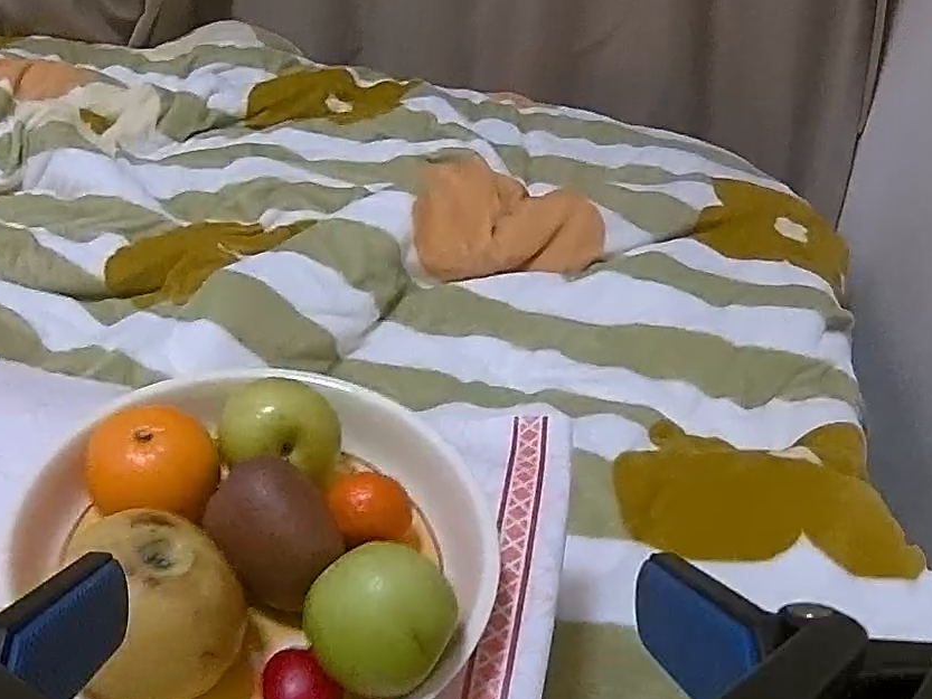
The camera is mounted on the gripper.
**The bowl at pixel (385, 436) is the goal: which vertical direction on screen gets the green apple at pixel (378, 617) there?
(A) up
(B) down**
A

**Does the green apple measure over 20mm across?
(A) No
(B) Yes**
B

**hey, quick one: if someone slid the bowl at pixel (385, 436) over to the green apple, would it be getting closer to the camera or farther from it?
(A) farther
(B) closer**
B

